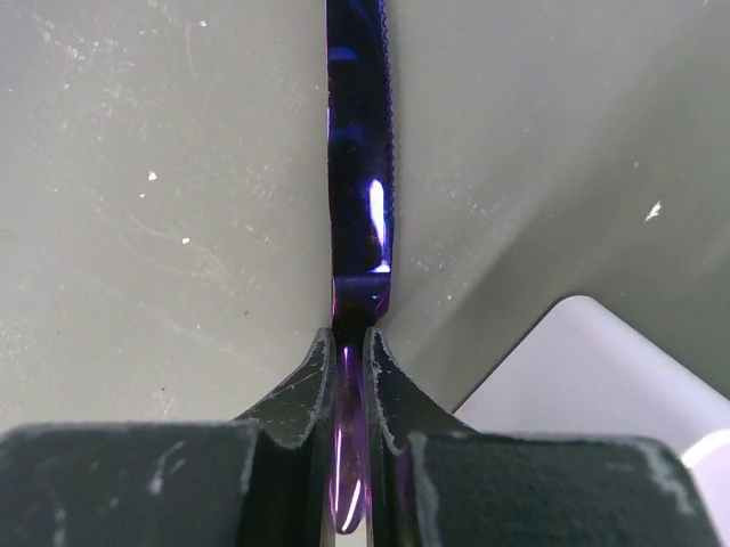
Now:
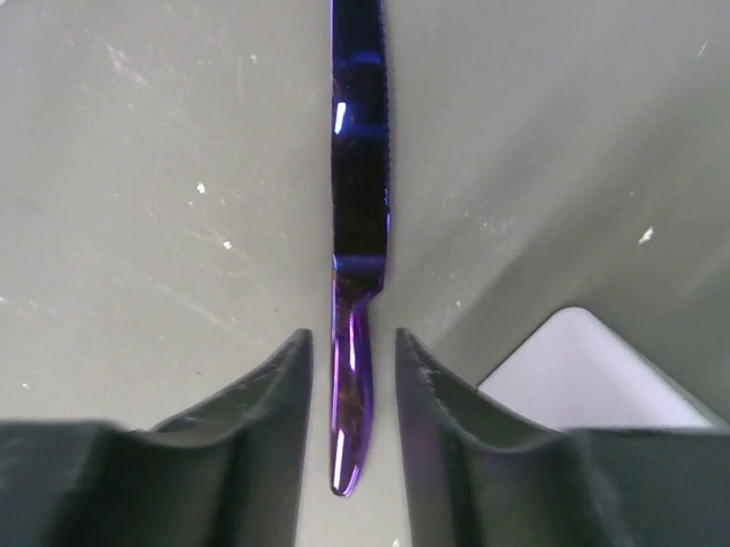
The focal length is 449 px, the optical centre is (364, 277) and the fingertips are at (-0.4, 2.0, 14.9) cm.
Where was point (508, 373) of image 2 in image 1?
[509, 371]
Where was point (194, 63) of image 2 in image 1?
[136, 33]
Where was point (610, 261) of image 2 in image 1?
[615, 242]
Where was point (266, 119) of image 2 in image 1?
[222, 95]
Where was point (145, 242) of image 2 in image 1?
[92, 241]
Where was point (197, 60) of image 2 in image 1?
[140, 30]
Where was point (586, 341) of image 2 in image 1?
[595, 331]
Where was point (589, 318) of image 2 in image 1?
[595, 307]
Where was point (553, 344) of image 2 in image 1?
[558, 337]
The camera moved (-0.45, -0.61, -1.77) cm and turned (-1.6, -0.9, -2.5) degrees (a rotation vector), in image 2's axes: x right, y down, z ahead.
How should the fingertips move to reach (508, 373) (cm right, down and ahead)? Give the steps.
Match in image 1: (509, 371)
Lens distortion: small
Without the rotation = (509, 371) rotated by (1.6, 0.9, 2.5) degrees = (512, 365)
Disparity in y = 365 - 373 = -8 px, too small to triangulate
Estimated depth ≈ 16.9 cm
Right of the camera = (x - centre x) * depth / focal length = (508 - 364) * 16.9 / 449 = 5.4 cm
Down from the camera = (y - centre y) * depth / focal length = (373 - 277) * 16.9 / 449 = 3.6 cm
From the fingertips = (right, down, depth) - fingertips = (5.4, 3.6, 16.9) - (-0.4, 2.0, 14.9) = (5.8, 1.6, 2.0) cm
Between the fingers? no
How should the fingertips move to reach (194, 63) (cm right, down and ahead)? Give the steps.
Match in image 1: (136, 33)
Lens distortion: small
Without the rotation = (136, 33) rotated by (1.6, 0.9, 2.5) degrees = (152, 9)
Disparity in y = 9 - 63 = -54 px
Pixels from centre = 9 - 277 = -268 px
Depth = (focal length * move down - pixels from centre * move ahead) / disparity = (449 * (-0.61) - (-268) * (-1.77)) / (-54) = (-273.89 - 474.36) / (-54) = -748.25 / (-54) = 13.9 cm
Right of the camera = (x - centre x) * depth / focal length = (194 - 364) * 13.9 / 449 = -5.3 cm
Down from the camera = (y - centre y) * depth / focal length = (63 - 277) * 13.9 / 449 = -6.6 cm
From the fingertips = (right, down, depth) - fingertips = (-5.3, -6.6, 13.9) - (-0.4, 2.0, 14.9) = (-4.9, -8.6, -1.0) cm
Between the fingers? no
